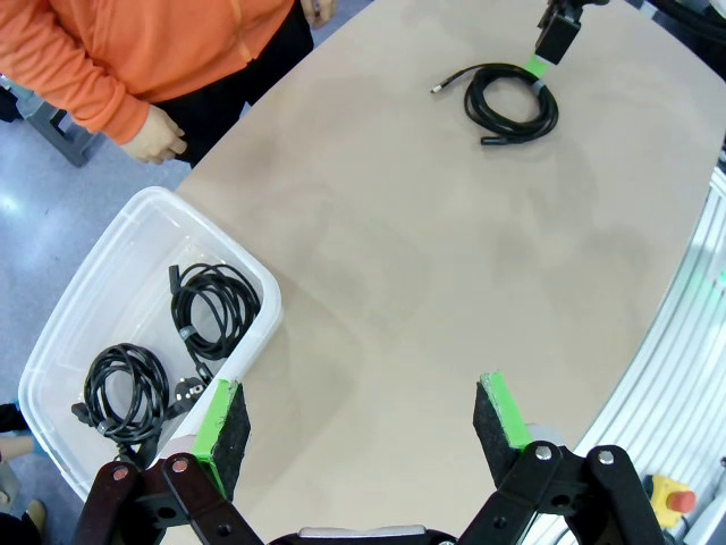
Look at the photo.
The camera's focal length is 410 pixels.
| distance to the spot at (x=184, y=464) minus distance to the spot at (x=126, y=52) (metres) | -0.35 |
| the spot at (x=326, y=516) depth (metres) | 0.42 |
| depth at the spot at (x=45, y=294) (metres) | 1.47 |
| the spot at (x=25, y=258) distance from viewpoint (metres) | 1.53 |
